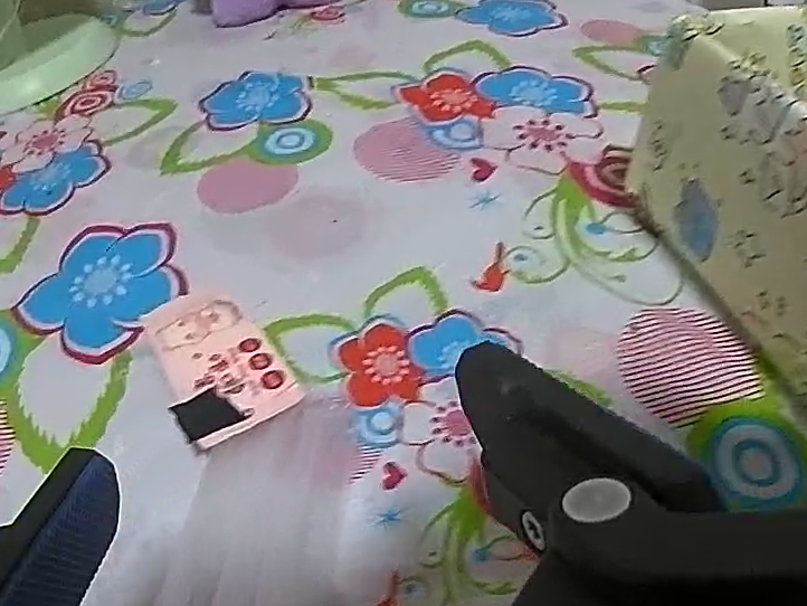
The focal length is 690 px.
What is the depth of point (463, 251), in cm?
30.1
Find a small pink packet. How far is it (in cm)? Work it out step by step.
Position in the image: (211, 351)
Edges: (169, 385), (266, 337)
Span in pixels = √((266 - 169)² + (385 - 337)²) = 108 px
True span ≈ 4.0 cm
Distance = focal length × true span / span in pixels = 690 × 4.0 / 108 = 25.6 cm
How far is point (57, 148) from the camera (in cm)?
41.6
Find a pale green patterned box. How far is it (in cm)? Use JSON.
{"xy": [733, 164], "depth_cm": 22.5}
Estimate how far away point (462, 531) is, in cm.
20.2
